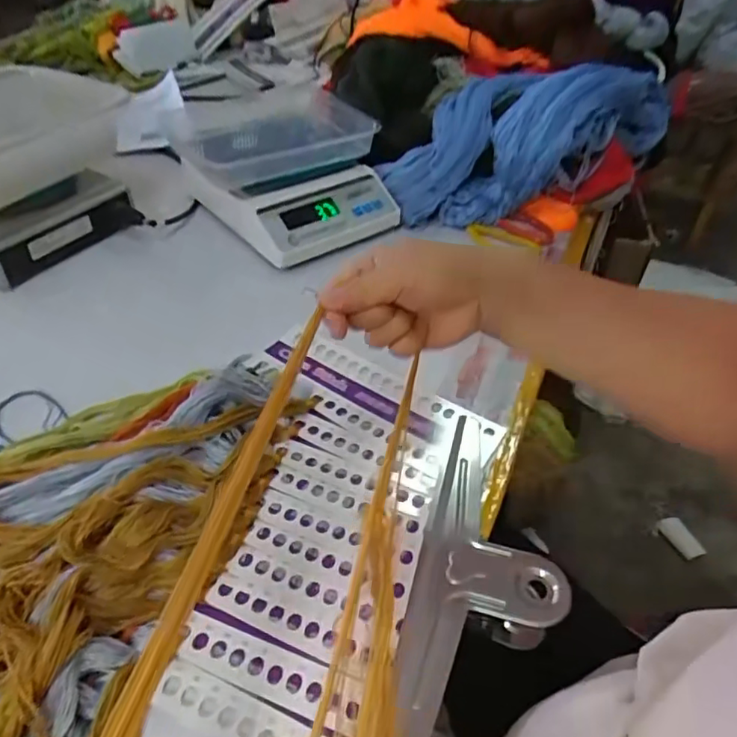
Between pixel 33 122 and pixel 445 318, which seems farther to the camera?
pixel 33 122

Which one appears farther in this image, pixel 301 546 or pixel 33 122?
pixel 33 122

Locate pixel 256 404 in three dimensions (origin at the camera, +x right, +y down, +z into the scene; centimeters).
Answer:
(-9.5, 3.1, 48.8)

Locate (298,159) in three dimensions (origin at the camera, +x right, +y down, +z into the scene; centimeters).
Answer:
(-8.2, -24.4, 67.3)

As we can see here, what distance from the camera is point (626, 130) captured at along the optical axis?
0.728 meters

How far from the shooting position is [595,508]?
3.701ft

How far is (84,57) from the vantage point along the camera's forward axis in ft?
3.537

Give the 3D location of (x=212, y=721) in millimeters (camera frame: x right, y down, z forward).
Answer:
(-93, 211, 344)

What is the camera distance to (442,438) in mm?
511

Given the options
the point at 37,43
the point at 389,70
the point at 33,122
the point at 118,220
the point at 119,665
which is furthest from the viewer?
the point at 37,43

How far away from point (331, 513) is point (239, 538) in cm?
7.2

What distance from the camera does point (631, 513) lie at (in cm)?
113.0

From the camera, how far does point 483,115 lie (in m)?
0.743

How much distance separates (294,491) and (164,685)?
0.158 meters

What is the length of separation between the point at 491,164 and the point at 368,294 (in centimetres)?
47.4

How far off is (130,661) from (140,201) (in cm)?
62.0

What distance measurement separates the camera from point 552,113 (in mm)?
689

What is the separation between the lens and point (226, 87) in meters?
1.114

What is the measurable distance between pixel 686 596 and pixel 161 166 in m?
1.197

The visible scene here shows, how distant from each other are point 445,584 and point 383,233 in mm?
454

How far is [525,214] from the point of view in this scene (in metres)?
0.777

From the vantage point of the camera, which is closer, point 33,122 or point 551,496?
point 33,122

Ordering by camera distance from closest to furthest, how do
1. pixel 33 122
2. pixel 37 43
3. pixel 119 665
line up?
pixel 119 665 < pixel 33 122 < pixel 37 43
